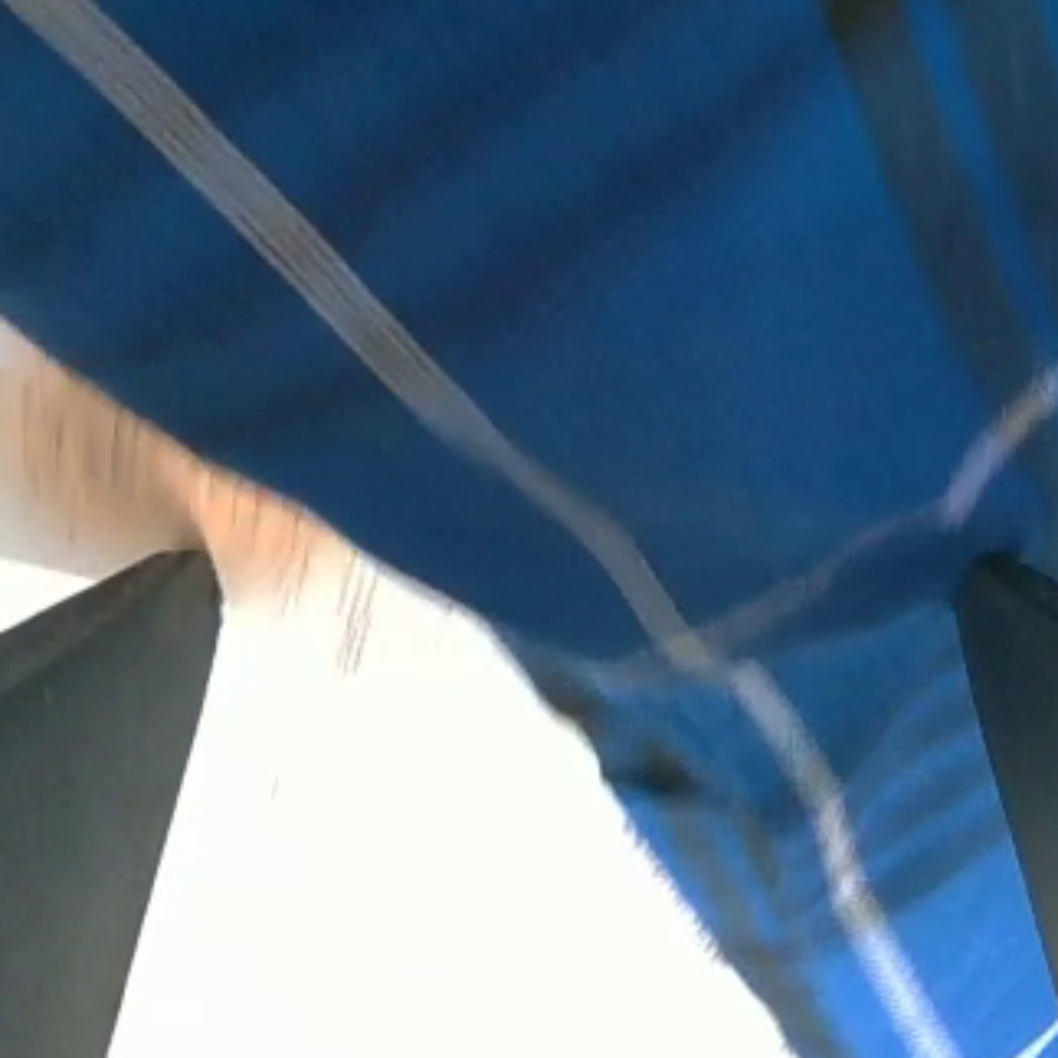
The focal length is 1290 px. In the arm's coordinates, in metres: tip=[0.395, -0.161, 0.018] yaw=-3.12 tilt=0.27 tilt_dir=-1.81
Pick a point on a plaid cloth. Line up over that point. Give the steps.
Plaid cloth: pixel (735, 132)
Spot straight below the gripper: (584, 586)
Offset right in the image ≈ 0.014 m
Offset up in the image ≈ 0.055 m
Image right, in the arm's axes = (cos(yaw), sin(yaw)) = (cos(-3.12), sin(-3.12)) = (-1.000, -0.022)
Image up, in the arm's axes = (-sin(yaw), cos(yaw)) = (0.022, -1.000)
Move = offset right * image right + offset up * image up = 0.014 * (-1.000, -0.022) + 0.055 * (0.022, -1.000) = (-0.013, -0.055) m
New position = tip + move = (0.395, -0.161) + (-0.013, -0.055) = (0.382, -0.216) m
Distance to move = sqrt((-0.013)^2 + (-0.055)^2) = 0.057 m
Lined up to begin with (within 0.02 m)? 0.057 >= 0.02, so no
